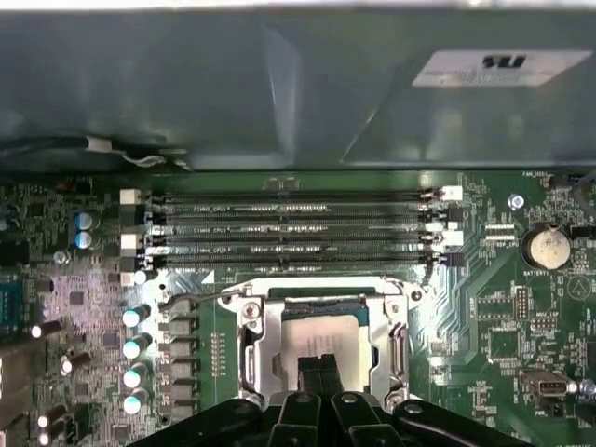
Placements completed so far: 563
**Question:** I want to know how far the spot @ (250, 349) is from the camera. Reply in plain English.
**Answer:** It's roughly 6.9 inches from the lens.

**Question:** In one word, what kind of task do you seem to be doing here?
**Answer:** Assembly

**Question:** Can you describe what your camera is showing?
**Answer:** A green circuit board fills most of the view, with a processor socket in a silver metal frame near the middle and a row of long memory slots above it. A round coin battery sits to the right, various small components are on the left, and a grey metal panel runs across the top. Black gripper fingers reach in from the bottom edge.

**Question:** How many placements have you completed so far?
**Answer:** I have completed 563 placements so far.

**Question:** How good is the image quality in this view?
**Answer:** The scene is well lit, but the image is a bit soft, so the fine print on the board is hard to read.

